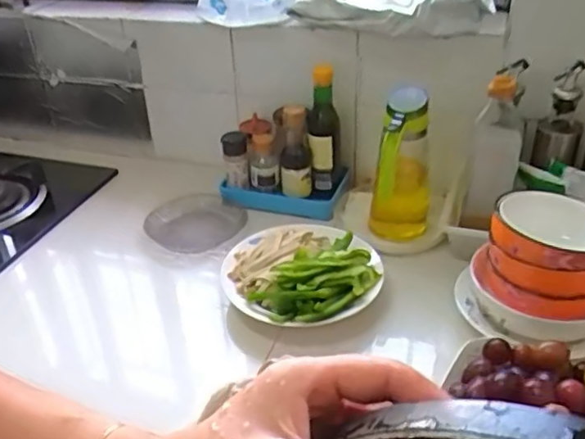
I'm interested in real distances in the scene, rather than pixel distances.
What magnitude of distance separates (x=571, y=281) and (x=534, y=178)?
7.51 inches

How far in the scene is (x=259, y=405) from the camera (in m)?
0.250

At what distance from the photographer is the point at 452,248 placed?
0.861m

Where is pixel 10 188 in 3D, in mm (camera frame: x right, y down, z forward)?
(-484, -53, 1019)

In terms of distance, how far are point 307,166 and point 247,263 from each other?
0.211m

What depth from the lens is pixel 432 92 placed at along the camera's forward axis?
811mm

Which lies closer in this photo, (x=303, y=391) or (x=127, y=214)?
(x=303, y=391)

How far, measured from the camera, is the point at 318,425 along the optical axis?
0.850 ft

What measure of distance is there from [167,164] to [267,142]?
266mm

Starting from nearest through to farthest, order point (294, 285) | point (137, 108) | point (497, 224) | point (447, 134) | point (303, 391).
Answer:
point (303, 391)
point (497, 224)
point (294, 285)
point (447, 134)
point (137, 108)

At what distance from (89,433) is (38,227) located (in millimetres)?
937

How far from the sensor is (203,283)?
1774mm

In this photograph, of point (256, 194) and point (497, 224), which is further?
point (256, 194)

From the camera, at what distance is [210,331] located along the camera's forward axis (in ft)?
5.830

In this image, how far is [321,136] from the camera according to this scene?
898 mm

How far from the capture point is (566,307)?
2.117 ft

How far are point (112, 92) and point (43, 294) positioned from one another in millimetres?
878

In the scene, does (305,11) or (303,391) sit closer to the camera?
(303,391)

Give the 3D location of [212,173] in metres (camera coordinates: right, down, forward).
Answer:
(-0.144, -0.083, 1.089)

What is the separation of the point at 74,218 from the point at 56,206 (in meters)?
0.038

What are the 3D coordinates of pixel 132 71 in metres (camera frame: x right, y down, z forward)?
(-0.278, -0.257, 1.047)

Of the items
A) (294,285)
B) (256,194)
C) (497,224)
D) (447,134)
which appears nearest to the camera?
(497,224)

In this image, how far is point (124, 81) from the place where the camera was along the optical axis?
3.466 feet
